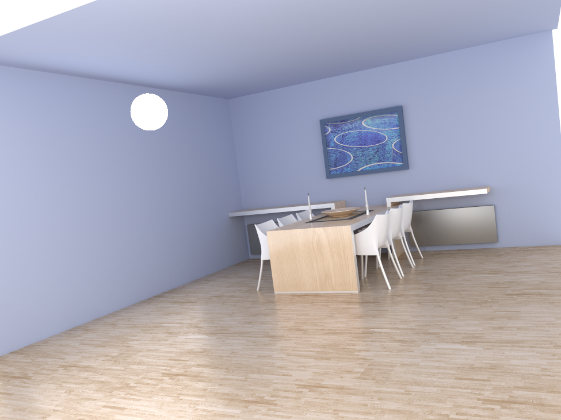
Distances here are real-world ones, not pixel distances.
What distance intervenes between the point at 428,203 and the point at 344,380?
4.54 meters

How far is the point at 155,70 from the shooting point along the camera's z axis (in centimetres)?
590

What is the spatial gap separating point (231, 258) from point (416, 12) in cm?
473

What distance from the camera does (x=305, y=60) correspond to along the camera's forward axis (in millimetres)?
6289

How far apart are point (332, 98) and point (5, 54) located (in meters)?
4.48

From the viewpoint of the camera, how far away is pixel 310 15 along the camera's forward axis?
4.54 meters

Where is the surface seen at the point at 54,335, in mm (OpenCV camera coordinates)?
(-2282, 1272, 5157)

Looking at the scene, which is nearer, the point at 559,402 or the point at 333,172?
the point at 559,402

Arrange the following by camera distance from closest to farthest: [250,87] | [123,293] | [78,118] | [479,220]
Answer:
[78,118]
[123,293]
[479,220]
[250,87]

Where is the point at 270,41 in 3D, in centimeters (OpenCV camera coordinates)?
(-11, -173, 523)

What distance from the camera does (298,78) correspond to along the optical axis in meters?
7.43

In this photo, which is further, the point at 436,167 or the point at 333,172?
the point at 333,172

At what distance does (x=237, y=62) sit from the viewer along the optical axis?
600 centimetres

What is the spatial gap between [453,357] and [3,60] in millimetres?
4607

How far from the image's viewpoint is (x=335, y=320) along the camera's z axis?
4.46 metres

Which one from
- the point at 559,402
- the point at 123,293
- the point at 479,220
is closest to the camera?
the point at 559,402

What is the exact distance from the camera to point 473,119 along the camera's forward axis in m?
6.83

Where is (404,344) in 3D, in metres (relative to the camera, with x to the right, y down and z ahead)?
(0.89, 0.97, 3.66)

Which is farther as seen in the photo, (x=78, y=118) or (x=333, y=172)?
(x=333, y=172)

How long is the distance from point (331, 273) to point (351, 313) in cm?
89

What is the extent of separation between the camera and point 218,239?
311 inches

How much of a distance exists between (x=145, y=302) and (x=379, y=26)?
4122 millimetres

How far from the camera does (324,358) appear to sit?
11.8 ft
